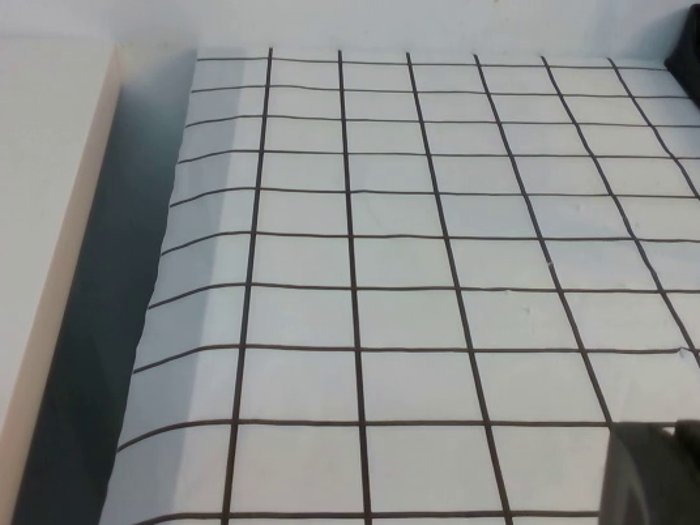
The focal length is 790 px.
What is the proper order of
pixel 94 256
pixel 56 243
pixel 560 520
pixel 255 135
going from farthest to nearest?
pixel 94 256, pixel 255 135, pixel 56 243, pixel 560 520

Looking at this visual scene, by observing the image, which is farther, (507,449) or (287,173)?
(287,173)

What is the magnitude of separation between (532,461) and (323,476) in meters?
0.09

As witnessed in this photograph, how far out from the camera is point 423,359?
377 millimetres

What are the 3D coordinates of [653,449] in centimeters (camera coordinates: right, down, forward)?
(3.9, 2.4, 10.1)

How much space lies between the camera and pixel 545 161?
0.52m

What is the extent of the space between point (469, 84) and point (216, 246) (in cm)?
25.8

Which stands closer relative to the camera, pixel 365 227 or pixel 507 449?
pixel 507 449

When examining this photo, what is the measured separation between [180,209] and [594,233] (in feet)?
0.79

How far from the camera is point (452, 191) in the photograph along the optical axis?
0.48m

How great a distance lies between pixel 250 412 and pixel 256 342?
4.0cm

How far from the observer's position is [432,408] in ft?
1.17

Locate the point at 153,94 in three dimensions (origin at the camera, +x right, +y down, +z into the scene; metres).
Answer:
(-0.149, -0.128, 0.613)

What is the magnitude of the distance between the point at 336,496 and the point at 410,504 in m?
0.03

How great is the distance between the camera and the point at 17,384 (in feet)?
1.11

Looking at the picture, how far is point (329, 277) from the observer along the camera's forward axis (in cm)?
41.4

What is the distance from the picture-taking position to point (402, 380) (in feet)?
1.20

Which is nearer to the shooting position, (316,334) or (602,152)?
(316,334)

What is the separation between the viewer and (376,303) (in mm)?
403

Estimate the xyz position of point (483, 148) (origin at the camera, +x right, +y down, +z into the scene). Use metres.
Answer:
(0.088, -0.075, 0.522)

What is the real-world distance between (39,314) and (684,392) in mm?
303

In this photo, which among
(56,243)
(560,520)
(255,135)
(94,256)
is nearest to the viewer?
(560,520)

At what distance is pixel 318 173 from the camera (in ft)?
1.59
